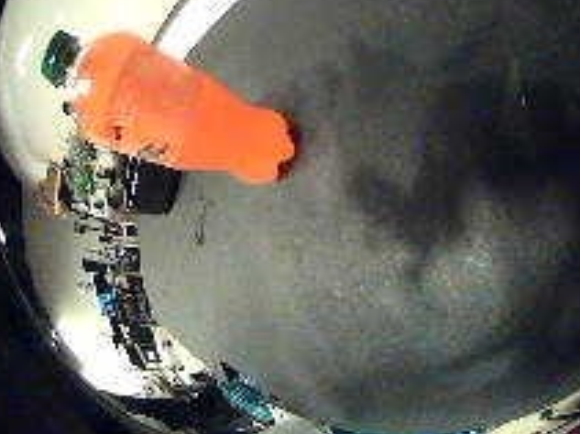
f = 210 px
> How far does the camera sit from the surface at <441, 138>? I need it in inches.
4.5 in
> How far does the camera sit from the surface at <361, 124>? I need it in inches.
6.1 in
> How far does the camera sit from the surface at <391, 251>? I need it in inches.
5.7 in
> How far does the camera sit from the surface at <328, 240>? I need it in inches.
7.1 in
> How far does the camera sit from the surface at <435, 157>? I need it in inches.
4.6 in
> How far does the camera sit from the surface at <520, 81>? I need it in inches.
2.5 in
